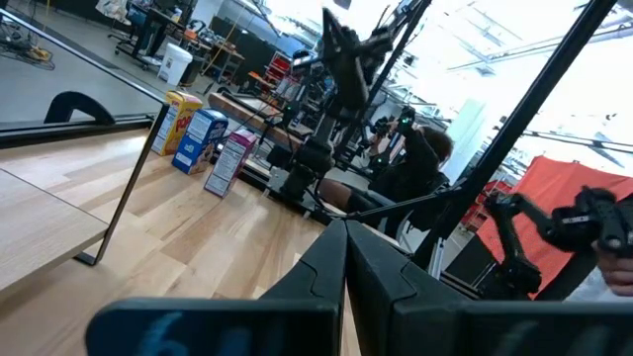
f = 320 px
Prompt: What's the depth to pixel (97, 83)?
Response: Maybe 3.517 m.

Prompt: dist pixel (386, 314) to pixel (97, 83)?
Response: Roughly 4.385 m in a straight line.

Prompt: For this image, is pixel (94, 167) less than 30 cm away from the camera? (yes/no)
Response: No.

